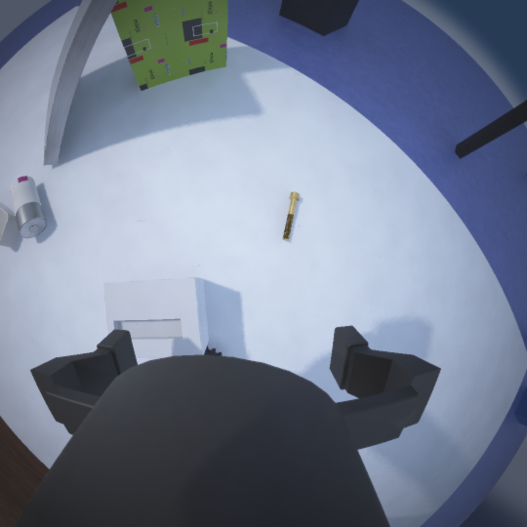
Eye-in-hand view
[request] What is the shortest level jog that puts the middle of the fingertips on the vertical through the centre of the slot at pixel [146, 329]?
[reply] 55 mm
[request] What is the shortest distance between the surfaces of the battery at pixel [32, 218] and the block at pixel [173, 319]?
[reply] 118 mm
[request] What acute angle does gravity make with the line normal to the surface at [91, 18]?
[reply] 90°
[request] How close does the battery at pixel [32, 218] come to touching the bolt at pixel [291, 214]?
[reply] 234 mm
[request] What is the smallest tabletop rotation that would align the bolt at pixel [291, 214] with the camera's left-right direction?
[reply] 77°
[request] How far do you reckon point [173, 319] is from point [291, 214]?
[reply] 128 mm
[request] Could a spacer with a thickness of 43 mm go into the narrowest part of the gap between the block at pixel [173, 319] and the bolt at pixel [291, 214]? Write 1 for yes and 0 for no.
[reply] 1
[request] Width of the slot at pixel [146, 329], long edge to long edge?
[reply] 13 mm
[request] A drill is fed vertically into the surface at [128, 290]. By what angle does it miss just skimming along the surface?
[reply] 90°
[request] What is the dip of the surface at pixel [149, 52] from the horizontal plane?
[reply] 90°
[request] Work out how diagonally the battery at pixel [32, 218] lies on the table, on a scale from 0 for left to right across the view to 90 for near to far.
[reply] 54°
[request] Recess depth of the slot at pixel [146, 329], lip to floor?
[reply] 6 mm
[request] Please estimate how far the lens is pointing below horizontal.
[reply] 80°
